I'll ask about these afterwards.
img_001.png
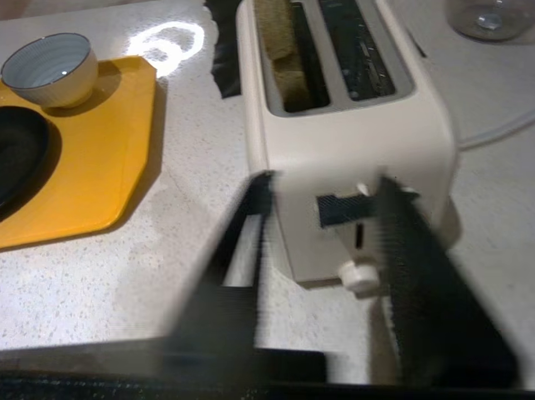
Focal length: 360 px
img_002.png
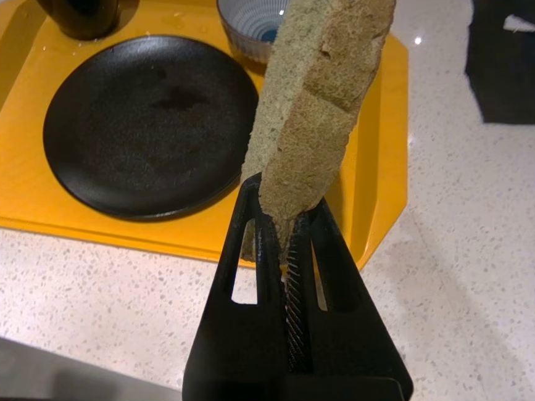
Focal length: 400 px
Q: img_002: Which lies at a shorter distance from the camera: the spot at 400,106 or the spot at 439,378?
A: the spot at 439,378
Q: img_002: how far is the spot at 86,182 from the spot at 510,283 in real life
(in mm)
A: 372 millimeters
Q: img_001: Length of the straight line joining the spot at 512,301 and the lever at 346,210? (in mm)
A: 210 millimeters
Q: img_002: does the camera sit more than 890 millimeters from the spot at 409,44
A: no
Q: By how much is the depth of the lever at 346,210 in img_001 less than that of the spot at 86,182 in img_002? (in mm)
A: 155 millimeters
